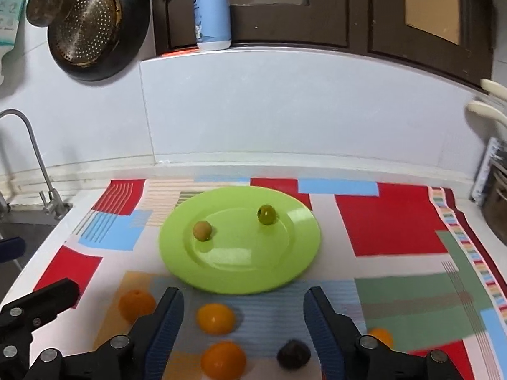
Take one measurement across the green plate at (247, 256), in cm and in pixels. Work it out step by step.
True span ≈ 21.3 cm
Edge pixels: (159, 240), (320, 240)
Span in the image = 320 - 159 = 161 px
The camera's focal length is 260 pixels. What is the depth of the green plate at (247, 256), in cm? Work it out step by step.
Distance from the camera = focal length · true span / span in the image = 260 · 21.3 / 161 = 34.4 cm
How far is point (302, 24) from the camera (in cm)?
35.2
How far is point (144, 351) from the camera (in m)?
0.071
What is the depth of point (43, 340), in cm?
21.7
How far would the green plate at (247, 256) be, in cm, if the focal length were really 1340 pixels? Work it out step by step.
Distance from the camera = focal length · true span / span in the image = 1340 · 21.3 / 161 = 177.3 cm
